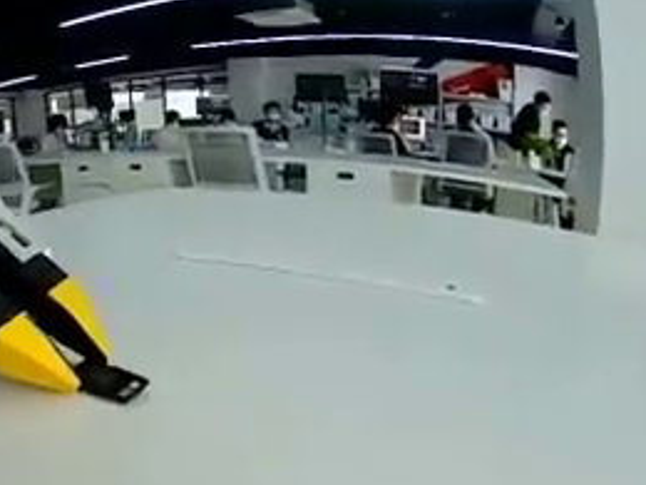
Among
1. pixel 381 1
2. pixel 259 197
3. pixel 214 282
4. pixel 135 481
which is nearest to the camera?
pixel 135 481

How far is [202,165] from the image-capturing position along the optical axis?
2.541m

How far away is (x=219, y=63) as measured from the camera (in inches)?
211.08

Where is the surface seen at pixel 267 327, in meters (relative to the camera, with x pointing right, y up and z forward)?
(-0.037, -0.056, 0.345)

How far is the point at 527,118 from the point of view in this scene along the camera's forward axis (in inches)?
186.85

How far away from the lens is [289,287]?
0.436 metres

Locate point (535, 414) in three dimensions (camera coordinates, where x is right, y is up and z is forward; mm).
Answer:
(122, -82, 261)

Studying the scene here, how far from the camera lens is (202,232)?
0.645m

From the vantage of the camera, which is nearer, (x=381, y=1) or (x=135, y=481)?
(x=135, y=481)

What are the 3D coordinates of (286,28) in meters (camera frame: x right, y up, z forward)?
(-0.224, 2.318, 5.429)

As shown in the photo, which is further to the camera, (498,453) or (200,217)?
(200,217)

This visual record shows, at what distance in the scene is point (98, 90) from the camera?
5037 millimetres

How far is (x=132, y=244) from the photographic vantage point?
1.848 feet

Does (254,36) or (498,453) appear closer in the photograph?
(498,453)

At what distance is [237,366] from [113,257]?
290 millimetres

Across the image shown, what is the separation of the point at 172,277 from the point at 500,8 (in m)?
5.580

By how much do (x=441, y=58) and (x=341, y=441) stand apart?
19.614ft

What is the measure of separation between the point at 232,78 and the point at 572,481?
5.539 m

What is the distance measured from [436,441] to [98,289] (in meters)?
0.303

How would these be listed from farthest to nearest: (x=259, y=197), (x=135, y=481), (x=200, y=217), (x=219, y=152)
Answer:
(x=219, y=152) > (x=259, y=197) > (x=200, y=217) > (x=135, y=481)

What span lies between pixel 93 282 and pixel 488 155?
3882 millimetres

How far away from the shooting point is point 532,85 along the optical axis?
5.420 meters

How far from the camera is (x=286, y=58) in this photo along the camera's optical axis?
17.852ft
